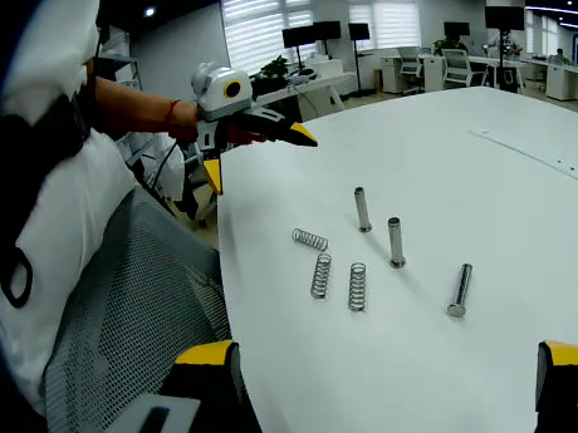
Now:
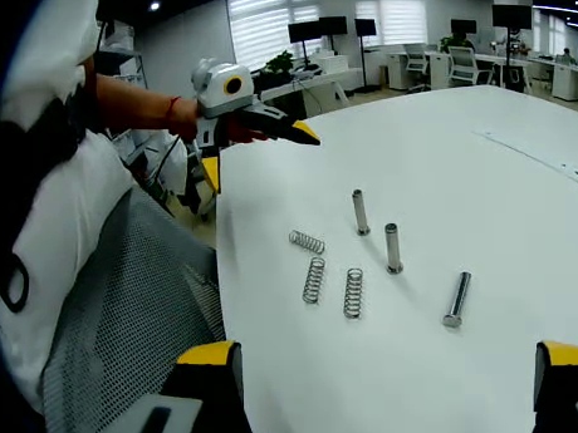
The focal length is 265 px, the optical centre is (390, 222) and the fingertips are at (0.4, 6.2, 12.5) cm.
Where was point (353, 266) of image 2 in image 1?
[356, 261]
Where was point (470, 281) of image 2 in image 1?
[472, 272]
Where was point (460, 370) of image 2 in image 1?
[465, 361]
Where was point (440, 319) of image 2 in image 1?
[444, 309]
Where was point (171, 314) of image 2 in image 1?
[174, 314]
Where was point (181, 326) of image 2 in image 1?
[184, 326]
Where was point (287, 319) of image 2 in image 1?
[292, 315]
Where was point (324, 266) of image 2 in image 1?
[330, 262]
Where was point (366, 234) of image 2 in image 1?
[368, 230]
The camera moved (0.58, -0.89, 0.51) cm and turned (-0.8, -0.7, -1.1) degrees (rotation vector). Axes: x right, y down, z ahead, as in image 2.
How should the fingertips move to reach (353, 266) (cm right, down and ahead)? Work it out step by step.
Match in image 1: (356, 261)
Lens distortion: small
With the camera's turn undone = (356, 261) rotated by (0.8, 0.7, 1.1) degrees = (359, 257)
Shift in y = 257 - 266 = -9 px, too small to triangulate
Depth by eye ~ 28.7 cm
Right of the camera = (x - centre x) * depth / focal length = (353 - 390) * 28.7 / 265 = -4.0 cm
Down from the camera = (y - centre y) * depth / focal length = (266 - 222) * 28.7 / 265 = 4.8 cm
Offset = (right, down, depth) - fingertips = (-4.0, 4.8, 28.7) - (0.4, 6.2, 12.5) = (-4.4, -1.4, 16.2) cm
Is that point where the fingertips would close? no
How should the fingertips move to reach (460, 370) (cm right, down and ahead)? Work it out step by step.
Match in image 1: (465, 361)
Lens distortion: too large to triangulate
Depth by eye ~ 18.5 cm
Right of the camera ~ 5.7 cm
Down from the camera ~ 12.0 cm
Offset = (right, down, depth) - fingertips = (5.7, 12.0, 18.5) - (0.4, 6.2, 12.5) = (5.3, 5.8, 6.0) cm
Is that point where the fingertips would close? no
